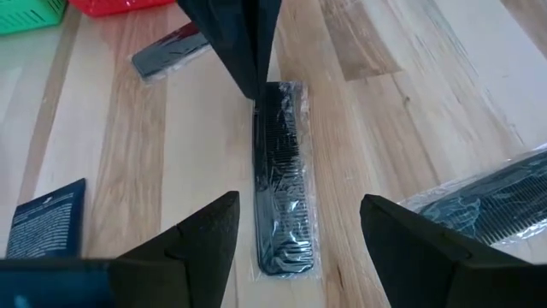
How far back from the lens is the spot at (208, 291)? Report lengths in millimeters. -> Roughly 73 mm.
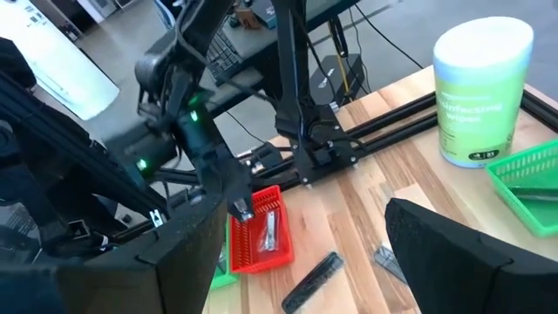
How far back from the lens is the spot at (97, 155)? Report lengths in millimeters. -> Roughly 481 mm.
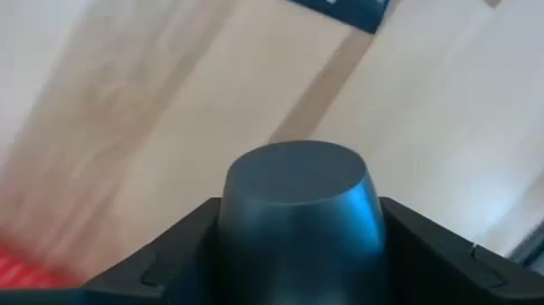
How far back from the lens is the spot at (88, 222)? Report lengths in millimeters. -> Roughly 171 mm.
